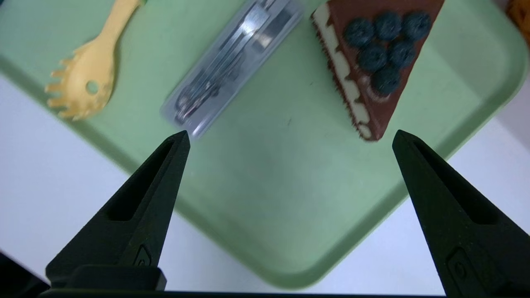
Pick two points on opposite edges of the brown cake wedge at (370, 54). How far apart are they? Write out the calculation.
Actual size ≈ 6.7 cm
Endpoints: (316, 30), (410, 72)
Size in pixels = √((410 - 316)² + (72 - 30)²) = 103 px
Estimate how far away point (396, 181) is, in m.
0.220
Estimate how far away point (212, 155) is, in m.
0.216
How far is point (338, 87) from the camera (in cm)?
20.0
